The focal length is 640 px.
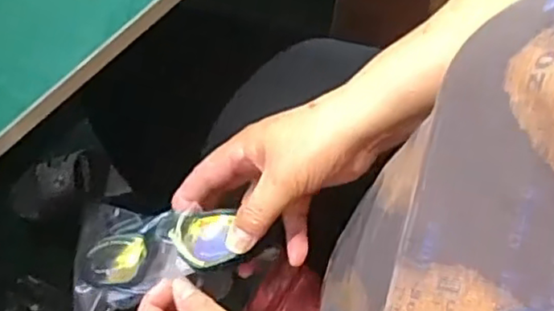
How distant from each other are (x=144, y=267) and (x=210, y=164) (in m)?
0.089

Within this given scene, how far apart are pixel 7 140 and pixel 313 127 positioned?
0.191 meters

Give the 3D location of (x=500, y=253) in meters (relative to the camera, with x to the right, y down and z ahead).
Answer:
(0.079, 0.034, 0.225)

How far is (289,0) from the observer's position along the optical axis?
1.913 ft

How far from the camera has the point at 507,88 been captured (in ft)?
0.800

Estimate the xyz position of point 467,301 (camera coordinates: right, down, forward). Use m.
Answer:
(0.068, 0.052, 0.228)

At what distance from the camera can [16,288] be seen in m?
1.101

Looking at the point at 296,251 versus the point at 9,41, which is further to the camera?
the point at 296,251

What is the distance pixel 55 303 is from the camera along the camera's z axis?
1127 millimetres

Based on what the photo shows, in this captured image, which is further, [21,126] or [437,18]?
[437,18]

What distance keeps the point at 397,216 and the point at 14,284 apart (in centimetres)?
93.5

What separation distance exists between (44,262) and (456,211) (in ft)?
3.334

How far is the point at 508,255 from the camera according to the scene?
22.2 cm

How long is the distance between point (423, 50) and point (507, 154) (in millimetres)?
191

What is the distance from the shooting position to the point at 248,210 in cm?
43.1

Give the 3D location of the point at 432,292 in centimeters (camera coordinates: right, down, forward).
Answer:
(5.9, 5.2, 24.2)

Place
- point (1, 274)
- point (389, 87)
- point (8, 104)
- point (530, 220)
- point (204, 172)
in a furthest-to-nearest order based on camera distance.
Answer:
point (1, 274), point (204, 172), point (389, 87), point (8, 104), point (530, 220)

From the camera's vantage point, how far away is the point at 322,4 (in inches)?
23.18

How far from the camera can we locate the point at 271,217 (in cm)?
42.9

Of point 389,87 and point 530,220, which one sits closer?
point 530,220

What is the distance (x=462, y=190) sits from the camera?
248 mm

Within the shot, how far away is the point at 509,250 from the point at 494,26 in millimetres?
105

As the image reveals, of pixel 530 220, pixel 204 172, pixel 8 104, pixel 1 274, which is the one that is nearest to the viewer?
pixel 530 220
